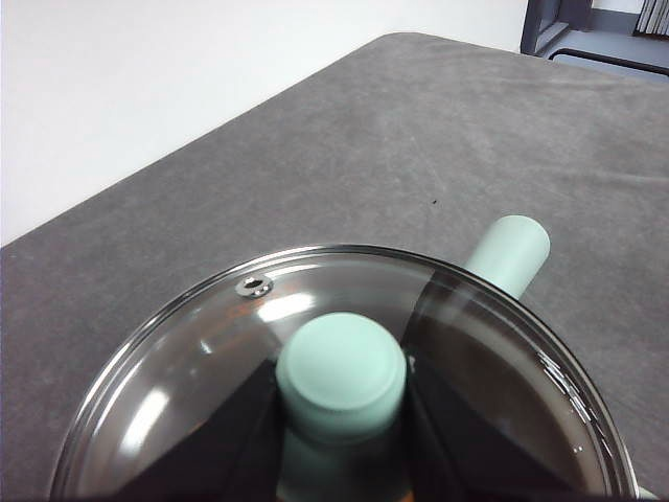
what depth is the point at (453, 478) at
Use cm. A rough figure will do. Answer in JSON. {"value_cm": 7}
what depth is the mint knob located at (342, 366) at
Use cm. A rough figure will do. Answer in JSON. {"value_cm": 11}
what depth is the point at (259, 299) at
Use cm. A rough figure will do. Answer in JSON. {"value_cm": 19}
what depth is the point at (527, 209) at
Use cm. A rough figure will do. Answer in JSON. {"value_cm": 44}
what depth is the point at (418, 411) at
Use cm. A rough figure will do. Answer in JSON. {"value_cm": 9}
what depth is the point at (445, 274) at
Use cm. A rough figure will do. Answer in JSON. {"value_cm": 19}
